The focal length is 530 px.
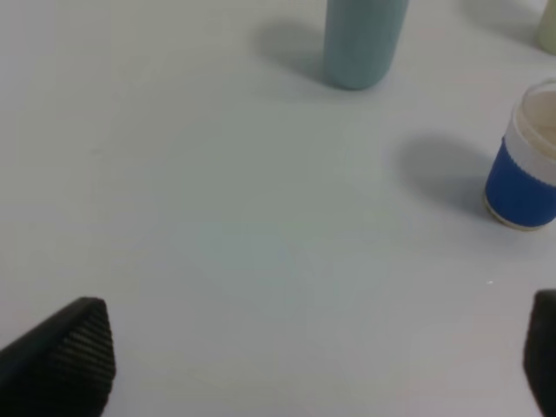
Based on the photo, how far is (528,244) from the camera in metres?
0.367

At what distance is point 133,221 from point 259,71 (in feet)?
0.618

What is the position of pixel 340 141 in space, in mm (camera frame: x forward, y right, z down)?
(423, 47, -57)

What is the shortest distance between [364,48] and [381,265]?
0.176 m

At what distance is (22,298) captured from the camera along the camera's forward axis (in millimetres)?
326

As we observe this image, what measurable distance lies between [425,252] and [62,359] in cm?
29.3

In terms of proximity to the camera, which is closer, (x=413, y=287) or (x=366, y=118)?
(x=413, y=287)

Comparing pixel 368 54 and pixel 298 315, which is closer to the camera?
pixel 298 315

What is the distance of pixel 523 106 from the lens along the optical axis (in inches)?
12.30

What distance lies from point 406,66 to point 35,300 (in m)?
0.361

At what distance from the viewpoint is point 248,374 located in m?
0.303

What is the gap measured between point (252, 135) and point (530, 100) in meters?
0.203

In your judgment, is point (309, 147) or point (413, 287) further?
point (309, 147)

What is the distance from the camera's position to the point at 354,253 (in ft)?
1.174

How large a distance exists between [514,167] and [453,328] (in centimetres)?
10.7

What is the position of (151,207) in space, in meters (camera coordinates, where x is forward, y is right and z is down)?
(0.375, -0.093, -0.003)

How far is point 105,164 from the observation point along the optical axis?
1.305 ft

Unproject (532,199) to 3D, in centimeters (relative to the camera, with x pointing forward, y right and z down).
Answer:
(33.7, 15.8, -0.8)

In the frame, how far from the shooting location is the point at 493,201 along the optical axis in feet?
1.219

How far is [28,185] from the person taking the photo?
382 mm

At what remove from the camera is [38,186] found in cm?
38.2
